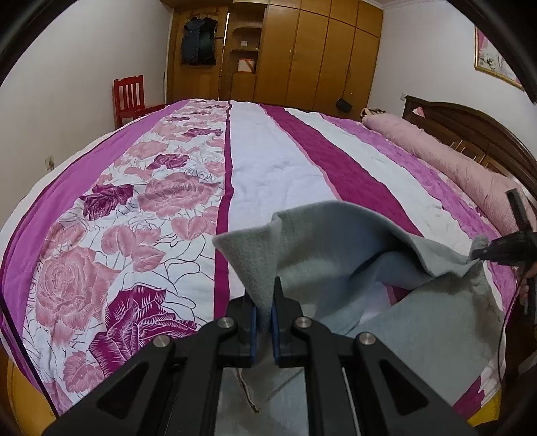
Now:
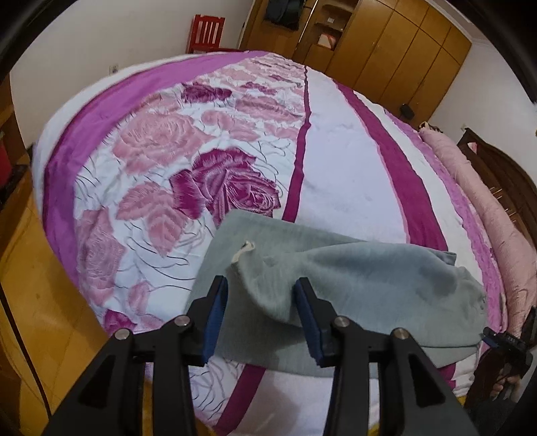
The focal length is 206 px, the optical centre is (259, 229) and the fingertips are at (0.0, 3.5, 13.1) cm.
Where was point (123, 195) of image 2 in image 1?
[62, 369]
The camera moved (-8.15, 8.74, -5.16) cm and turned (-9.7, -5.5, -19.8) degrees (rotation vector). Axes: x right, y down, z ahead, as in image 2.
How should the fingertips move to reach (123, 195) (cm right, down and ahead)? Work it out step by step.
In image 1: (62, 369)
Lens distortion: too large to triangulate
Depth by eye ~ 18.5 cm
Right of the camera ~ -14.6 cm
Down from the camera ~ -3.7 cm
From the fingertips = (right, down, depth) - fingertips = (-14.6, -3.7, 18.5) - (0.0, 3.5, 13.1) = (-14.6, -7.2, 5.4) cm
Would the fingertips close on that exact spot? no
